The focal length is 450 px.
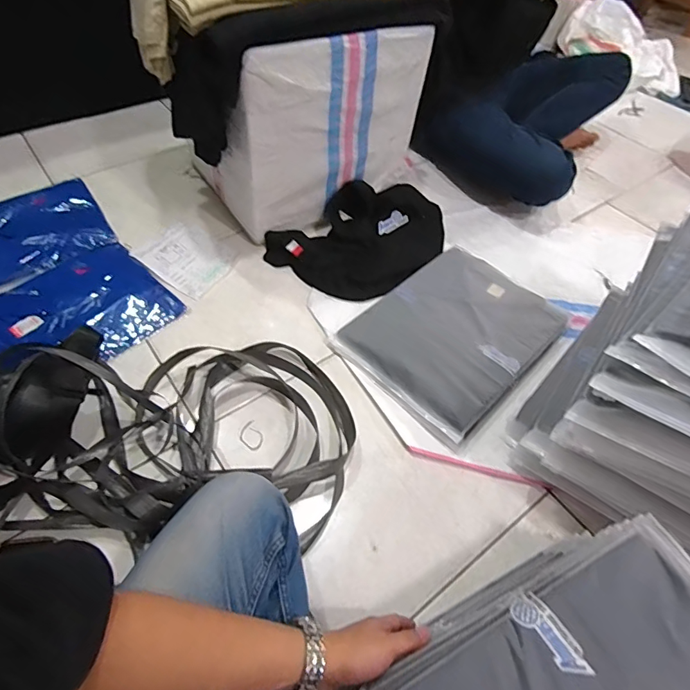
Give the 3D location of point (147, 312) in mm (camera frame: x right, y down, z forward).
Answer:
(-377, -62, 836)

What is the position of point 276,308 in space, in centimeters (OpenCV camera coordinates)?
(-13.8, -7.4, 89.3)

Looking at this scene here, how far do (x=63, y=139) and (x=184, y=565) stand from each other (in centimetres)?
121.1

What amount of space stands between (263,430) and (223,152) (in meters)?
0.55

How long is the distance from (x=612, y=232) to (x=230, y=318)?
966 millimetres

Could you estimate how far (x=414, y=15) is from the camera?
2.552 ft

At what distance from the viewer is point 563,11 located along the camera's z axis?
65.67 inches

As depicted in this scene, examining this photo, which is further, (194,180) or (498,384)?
(194,180)

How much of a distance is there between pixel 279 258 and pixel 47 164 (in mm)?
730

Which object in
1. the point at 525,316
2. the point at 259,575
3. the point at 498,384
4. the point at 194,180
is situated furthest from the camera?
the point at 194,180

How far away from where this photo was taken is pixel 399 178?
1.05 m

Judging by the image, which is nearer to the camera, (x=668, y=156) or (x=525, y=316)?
(x=525, y=316)

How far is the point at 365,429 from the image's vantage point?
0.75m

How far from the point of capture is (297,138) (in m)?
0.82

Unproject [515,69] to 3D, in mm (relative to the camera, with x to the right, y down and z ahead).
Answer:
(455, -739, 1211)

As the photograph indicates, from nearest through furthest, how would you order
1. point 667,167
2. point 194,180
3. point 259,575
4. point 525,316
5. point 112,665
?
point 112,665
point 259,575
point 525,316
point 194,180
point 667,167

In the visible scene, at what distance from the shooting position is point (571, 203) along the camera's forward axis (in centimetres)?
121.5

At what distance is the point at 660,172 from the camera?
4.510 feet

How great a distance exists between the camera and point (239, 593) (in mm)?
466

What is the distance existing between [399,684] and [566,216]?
112.4 centimetres

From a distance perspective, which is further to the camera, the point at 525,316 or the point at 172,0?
the point at 525,316

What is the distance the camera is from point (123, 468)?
0.67m

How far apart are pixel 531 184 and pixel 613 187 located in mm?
390
